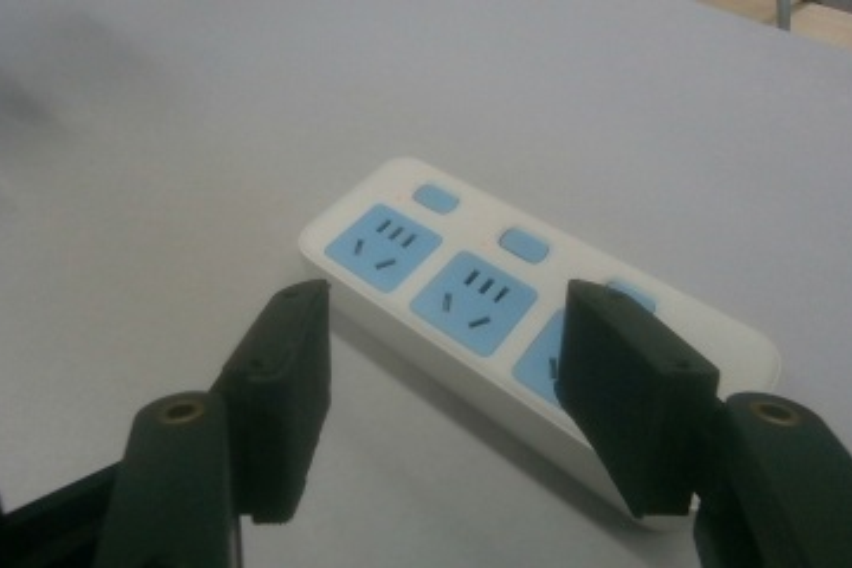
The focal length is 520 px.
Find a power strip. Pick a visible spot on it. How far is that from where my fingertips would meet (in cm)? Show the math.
Where the fingertips would meet: at (442, 313), depth ≈ 11.2 cm
Power strip: at (448, 268), depth ≈ 19.1 cm
Forward = object depth - fingertip depth = 19.1 - 11.2 = 7.9 cm
Right of the fingertips ≈ 0.9 cm
Down from the fingertips ≈ -1.2 cm
Distance = √(forward² + right² + down²) = √(7.9² + 0.9² + (-1.2)²) = 8.0 cm
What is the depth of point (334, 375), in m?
0.199
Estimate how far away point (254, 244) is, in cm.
24.1
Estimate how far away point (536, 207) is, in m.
0.247
